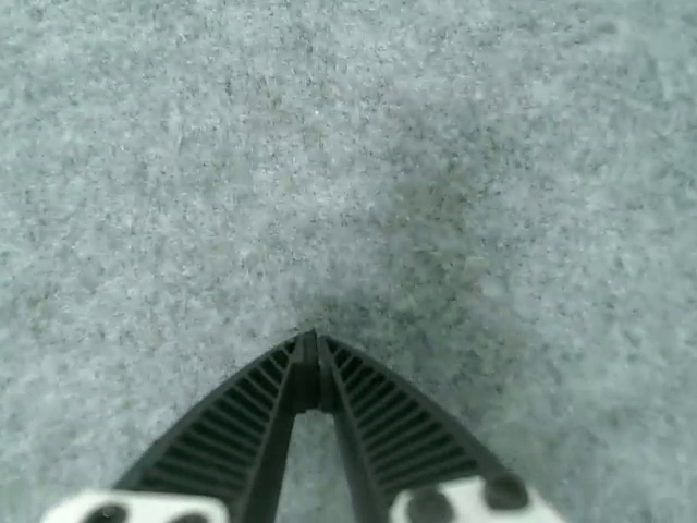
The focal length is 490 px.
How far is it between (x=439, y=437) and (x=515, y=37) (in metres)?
0.169

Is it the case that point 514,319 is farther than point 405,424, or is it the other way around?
point 514,319

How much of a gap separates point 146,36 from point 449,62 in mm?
119

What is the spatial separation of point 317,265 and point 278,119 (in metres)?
0.059

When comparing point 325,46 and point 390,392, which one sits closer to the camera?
point 390,392

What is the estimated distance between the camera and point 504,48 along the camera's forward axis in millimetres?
195

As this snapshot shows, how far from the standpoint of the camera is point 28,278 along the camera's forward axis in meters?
0.165

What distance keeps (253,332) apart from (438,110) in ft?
0.350

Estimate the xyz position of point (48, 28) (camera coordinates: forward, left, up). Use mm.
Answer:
(195, 119, 93)

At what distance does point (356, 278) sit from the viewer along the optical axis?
16.7 cm

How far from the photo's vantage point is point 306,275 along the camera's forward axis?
16.7 cm

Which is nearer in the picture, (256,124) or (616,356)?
(616,356)

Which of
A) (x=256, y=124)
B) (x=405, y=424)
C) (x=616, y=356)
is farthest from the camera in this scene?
(x=256, y=124)

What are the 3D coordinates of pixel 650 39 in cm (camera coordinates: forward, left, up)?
(19.8, -12.2, 9.0)

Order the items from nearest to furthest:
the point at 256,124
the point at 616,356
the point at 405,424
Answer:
the point at 405,424
the point at 616,356
the point at 256,124

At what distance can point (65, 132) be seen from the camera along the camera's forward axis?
181 millimetres

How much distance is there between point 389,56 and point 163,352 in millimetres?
138

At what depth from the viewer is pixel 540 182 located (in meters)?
0.178

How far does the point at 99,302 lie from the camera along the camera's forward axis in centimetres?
16.3

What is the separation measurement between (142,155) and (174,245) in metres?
0.037

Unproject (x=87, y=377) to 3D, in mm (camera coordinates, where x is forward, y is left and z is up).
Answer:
(156, 82, -36)

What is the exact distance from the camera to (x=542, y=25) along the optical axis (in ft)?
0.651

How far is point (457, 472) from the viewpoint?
8.2 centimetres
